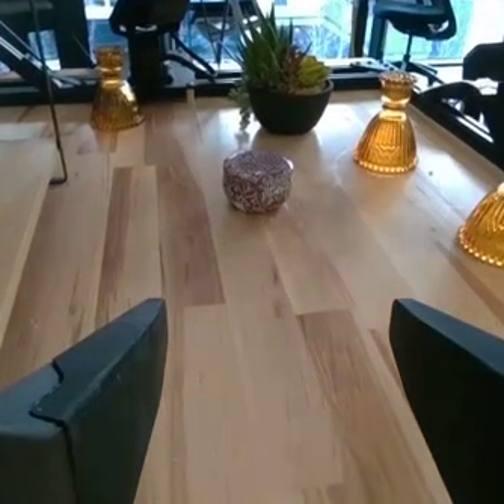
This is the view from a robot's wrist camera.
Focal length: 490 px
**Question:** With the gripper fingers opening to 10 centimeters, is the pink patterned holder seen at (257, 171) too wide to fit between them? (yes/no)
**Answer:** No

**Question:** To get to the leafy plant, what vertical direction in the photo does the pink patterned holder seen at (257, 171) need to move in?
**Answer:** Up

